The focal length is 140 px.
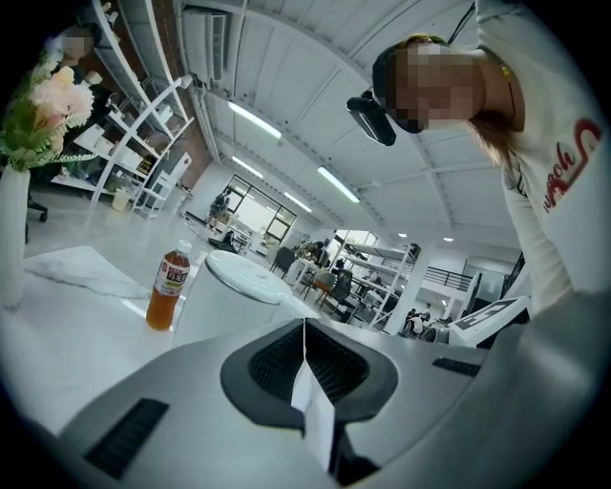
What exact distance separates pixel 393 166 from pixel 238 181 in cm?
498.4

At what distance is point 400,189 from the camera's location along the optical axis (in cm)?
258.2

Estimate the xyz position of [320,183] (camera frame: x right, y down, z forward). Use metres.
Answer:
(0.441, -1.881, 4.054)

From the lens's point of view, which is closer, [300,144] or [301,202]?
[300,144]

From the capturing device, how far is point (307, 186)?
4.591m

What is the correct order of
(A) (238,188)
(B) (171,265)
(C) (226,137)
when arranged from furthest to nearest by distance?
(A) (238,188)
(C) (226,137)
(B) (171,265)

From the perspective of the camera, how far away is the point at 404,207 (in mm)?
2991

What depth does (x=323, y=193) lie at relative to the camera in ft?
14.820

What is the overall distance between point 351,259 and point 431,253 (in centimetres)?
204.9

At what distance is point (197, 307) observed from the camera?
13.4cm

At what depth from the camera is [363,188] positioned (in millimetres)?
3249

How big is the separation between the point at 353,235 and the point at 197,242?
4.932 meters

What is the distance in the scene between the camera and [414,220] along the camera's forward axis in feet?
10.335

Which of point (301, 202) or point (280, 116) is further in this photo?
point (301, 202)

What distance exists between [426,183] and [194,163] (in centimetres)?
646.6

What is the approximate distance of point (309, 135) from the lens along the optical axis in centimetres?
246.5

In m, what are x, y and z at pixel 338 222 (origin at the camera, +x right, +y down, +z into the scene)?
(1.269, -0.970, 5.416)
